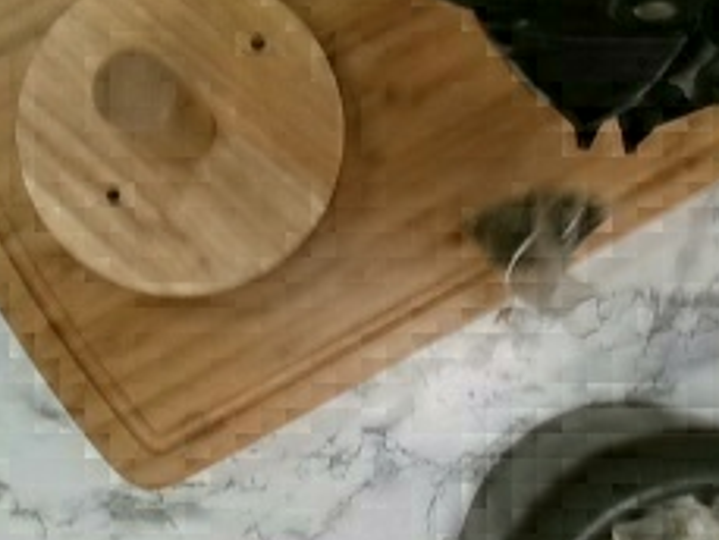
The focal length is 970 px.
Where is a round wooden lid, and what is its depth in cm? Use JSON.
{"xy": [180, 117], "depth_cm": 37.3}
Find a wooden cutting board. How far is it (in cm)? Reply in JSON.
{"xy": [180, 378], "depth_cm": 44.6}
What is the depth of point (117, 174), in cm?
42.4
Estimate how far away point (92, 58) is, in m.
0.43
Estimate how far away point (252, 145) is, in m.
0.43
